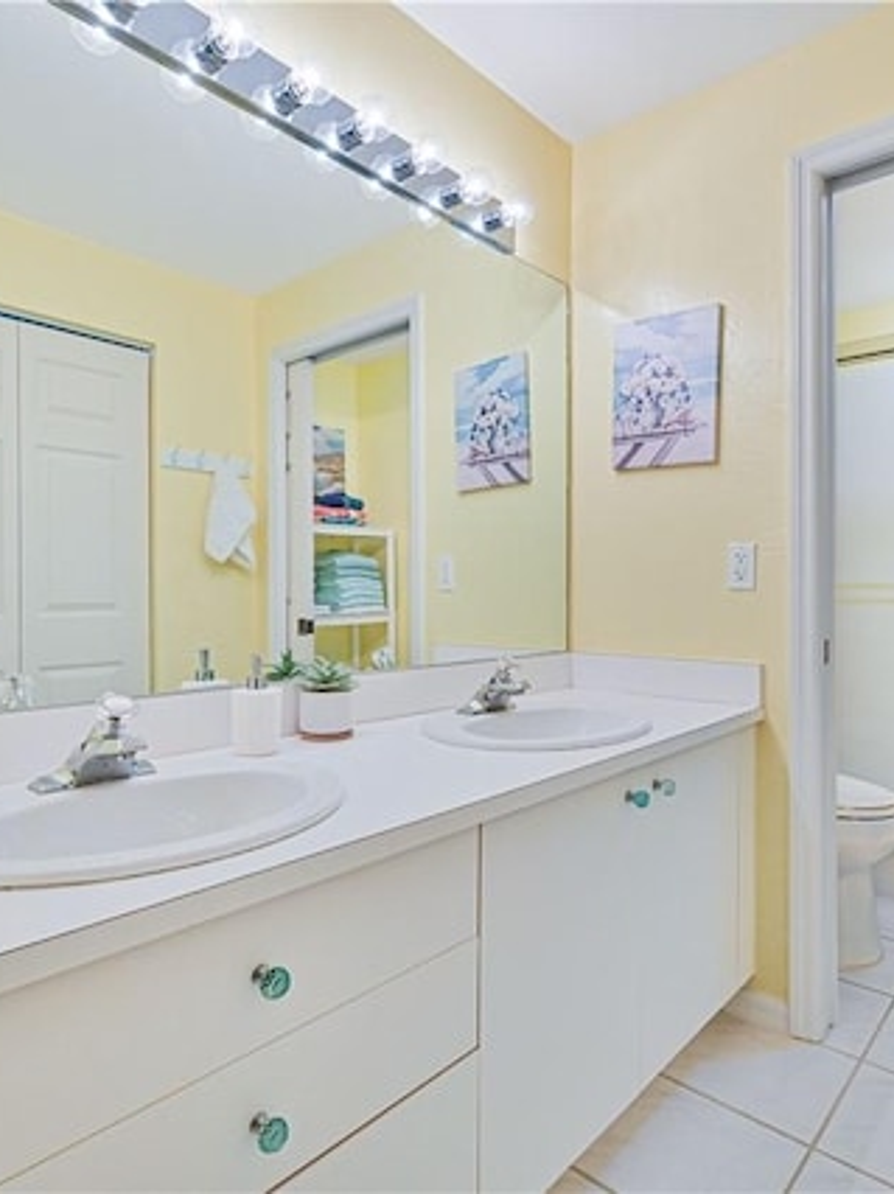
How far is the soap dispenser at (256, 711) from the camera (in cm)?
125.8
